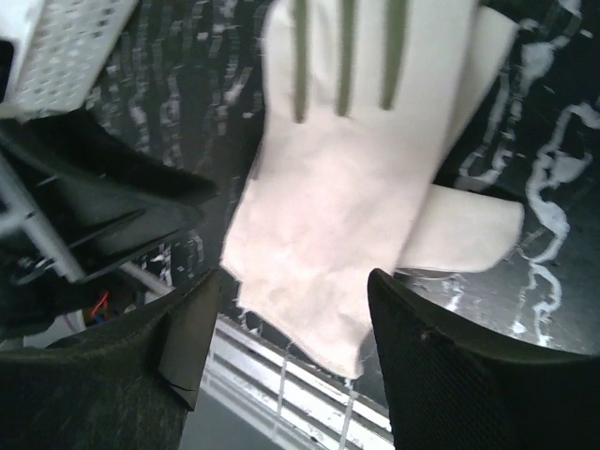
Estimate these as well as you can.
In this picture, how far from the camera is the spot at pixel (135, 352) (cm)?
Around 7 cm
In this picture, how far from the camera is the spot at pixel (263, 53) (cm)?
Around 30 cm
What is the direct line distance between the spot at pixel (369, 408) and the spot at pixel (135, 352) (cm)?
Around 26 cm
Given 24 cm, is the spot at pixel (261, 423) nearer the camera than that? Return a boolean.
False
How far away does the spot at pixel (425, 310) sit from the point where this was shot (cm)?
Around 10 cm
Estimate how far from the lens the spot at pixel (369, 408) is. In cm, please.
Around 29 cm
